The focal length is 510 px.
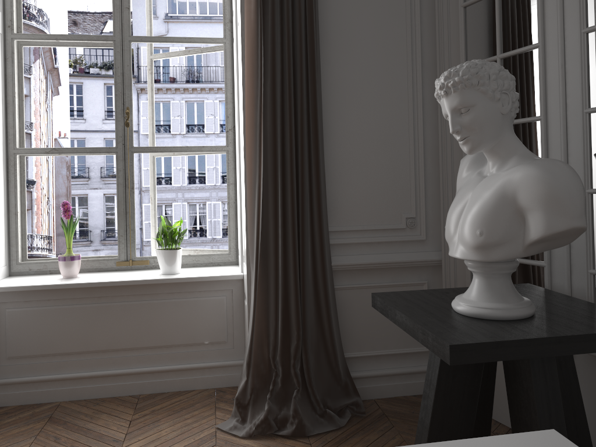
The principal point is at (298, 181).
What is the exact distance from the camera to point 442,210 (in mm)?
2922

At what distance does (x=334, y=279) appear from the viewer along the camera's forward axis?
9.60 ft

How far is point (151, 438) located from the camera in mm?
2526

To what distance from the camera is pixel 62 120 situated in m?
5.94

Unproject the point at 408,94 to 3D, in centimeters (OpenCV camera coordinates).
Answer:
(65, -51, 301)

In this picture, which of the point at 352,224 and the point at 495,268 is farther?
the point at 352,224

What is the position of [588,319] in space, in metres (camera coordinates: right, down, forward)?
(0.98, 0.47, 1.74)

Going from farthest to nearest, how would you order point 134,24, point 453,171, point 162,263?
point 134,24
point 162,263
point 453,171

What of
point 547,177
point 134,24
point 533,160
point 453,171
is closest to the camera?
point 547,177

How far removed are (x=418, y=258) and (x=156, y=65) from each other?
446 cm

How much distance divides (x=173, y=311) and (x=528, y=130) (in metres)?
2.22

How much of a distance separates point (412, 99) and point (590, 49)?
103 centimetres

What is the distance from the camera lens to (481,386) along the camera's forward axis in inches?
80.8

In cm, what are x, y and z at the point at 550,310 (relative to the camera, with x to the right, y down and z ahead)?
(92, 47, 187)

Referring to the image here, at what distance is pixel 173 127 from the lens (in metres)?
6.26

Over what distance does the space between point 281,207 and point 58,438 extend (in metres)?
1.60

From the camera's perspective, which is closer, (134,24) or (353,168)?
(353,168)

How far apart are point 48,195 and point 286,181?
416cm

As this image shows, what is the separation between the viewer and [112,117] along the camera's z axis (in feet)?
20.0

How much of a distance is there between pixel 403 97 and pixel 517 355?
1783mm

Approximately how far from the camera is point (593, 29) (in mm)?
2097

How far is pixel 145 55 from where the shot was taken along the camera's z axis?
20.3 ft

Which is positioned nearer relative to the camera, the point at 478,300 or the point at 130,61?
the point at 478,300
